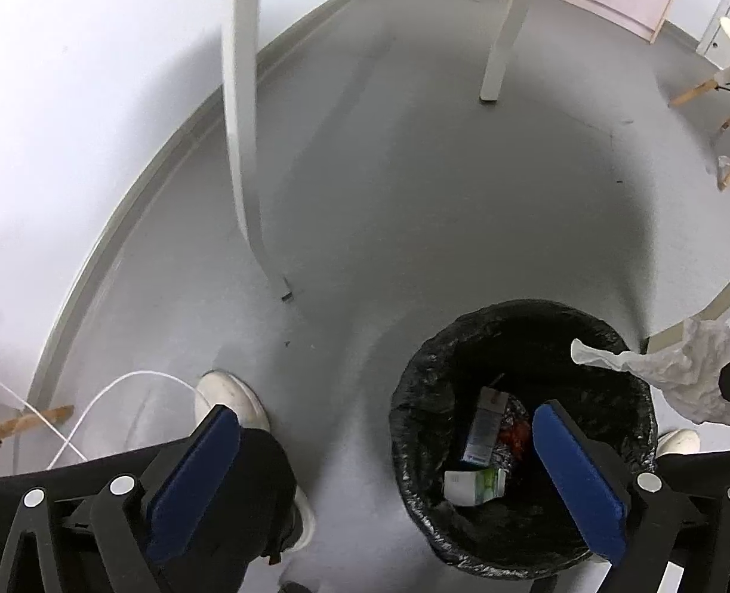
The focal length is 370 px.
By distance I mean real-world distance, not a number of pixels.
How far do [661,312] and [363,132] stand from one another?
71.2cm

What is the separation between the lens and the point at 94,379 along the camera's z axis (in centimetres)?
55.8

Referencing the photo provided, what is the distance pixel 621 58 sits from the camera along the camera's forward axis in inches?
35.03

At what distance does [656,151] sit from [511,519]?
97.1 cm

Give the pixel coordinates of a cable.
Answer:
[100, 394]

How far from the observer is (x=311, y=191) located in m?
0.672

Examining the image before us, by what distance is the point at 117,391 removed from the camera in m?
0.548

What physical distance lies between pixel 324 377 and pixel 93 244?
1.797 feet

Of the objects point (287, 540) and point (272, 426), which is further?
point (272, 426)

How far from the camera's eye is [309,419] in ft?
1.703

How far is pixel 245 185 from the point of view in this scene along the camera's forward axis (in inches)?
13.82

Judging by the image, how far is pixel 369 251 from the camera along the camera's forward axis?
24.26 inches

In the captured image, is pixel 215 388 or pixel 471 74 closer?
pixel 215 388

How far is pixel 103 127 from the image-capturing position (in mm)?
501

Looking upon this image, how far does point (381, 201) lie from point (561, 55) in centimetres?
87.1

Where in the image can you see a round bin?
(524, 549)

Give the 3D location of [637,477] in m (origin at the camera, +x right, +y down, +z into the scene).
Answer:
(0.064, 0.042, 0.061)

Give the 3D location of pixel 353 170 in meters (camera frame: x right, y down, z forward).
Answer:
(-0.024, -0.245, 0.685)

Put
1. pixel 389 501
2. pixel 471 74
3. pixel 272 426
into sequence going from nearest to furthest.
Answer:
pixel 389 501, pixel 272 426, pixel 471 74
